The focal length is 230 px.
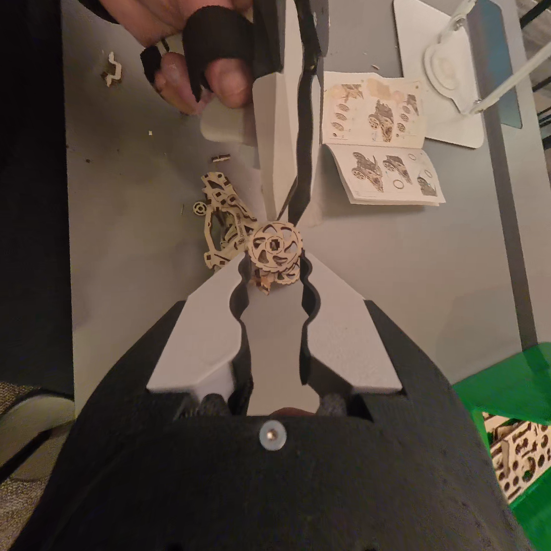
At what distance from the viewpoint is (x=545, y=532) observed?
0.283 m

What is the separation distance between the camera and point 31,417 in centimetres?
63.0

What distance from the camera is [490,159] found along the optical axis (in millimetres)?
390

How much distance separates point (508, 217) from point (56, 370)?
2.036 ft

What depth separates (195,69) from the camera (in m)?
0.118

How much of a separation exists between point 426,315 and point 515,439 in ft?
0.676

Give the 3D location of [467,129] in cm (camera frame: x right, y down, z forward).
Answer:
(30.8, -23.3, 37.0)

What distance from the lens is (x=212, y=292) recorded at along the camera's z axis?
98 mm

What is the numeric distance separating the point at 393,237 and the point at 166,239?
0.264 m

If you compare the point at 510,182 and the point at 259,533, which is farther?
the point at 510,182

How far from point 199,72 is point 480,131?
480 mm

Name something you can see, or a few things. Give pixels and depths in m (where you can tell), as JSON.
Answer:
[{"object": "open instruction booklet", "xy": [381, 149], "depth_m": 0.291}, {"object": "green bin", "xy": [506, 417]}]

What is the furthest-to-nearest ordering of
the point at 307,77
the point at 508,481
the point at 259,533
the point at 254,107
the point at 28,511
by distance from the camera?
the point at 28,511 > the point at 508,481 > the point at 307,77 > the point at 254,107 > the point at 259,533

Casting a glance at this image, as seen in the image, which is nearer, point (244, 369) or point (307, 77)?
point (244, 369)

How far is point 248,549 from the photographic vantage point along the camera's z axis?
3.6 cm

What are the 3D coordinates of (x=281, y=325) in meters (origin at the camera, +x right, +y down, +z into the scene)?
(0.006, 0.049, 0.230)

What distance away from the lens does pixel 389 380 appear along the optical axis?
64 mm

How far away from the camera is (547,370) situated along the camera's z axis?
28.6 centimetres
